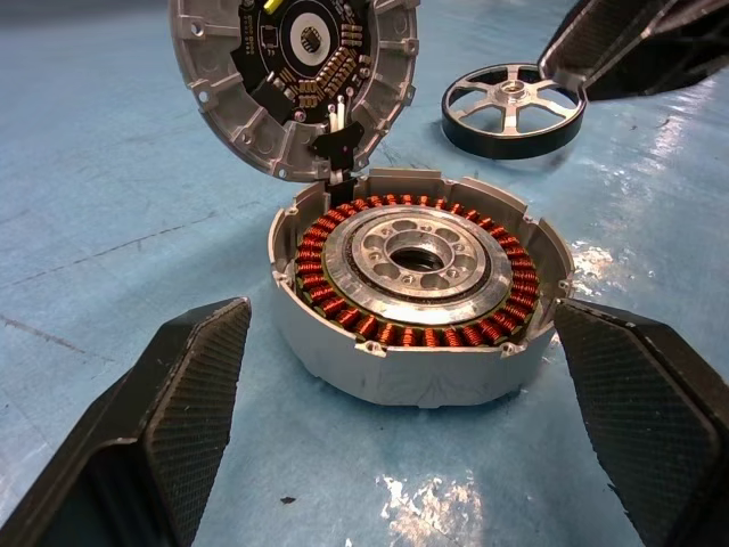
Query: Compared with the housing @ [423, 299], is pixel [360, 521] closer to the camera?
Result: Yes.
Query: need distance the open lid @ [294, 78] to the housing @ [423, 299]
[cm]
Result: 8.1cm.
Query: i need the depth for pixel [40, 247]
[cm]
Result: 16.3cm.
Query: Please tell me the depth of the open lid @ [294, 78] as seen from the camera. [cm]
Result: 14.2cm.
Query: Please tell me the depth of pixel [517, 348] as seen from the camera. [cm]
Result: 11.2cm.
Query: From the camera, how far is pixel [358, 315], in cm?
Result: 12.3cm.
